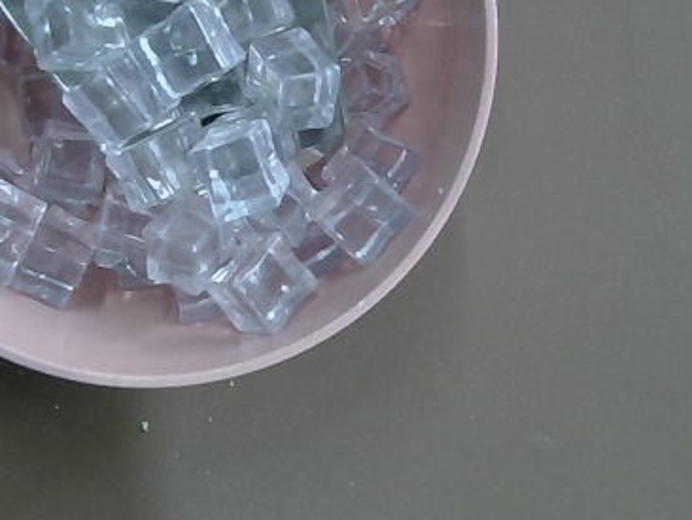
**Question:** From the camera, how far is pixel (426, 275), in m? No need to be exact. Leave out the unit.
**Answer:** 0.35

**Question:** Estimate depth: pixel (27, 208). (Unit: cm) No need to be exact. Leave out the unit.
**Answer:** 27

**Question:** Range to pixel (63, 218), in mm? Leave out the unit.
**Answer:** 280

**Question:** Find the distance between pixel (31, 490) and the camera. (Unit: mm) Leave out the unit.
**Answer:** 341

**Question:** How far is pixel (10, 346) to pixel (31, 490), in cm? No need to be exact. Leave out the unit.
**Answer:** 12

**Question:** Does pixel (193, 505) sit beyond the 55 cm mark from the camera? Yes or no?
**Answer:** No

